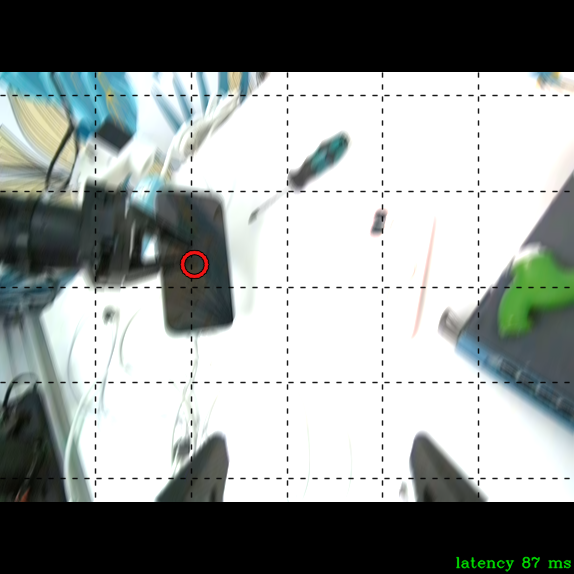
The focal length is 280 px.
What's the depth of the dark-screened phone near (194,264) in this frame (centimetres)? From where the picture was taken, the dark-screened phone near (194,264) is about 31.4 cm away.
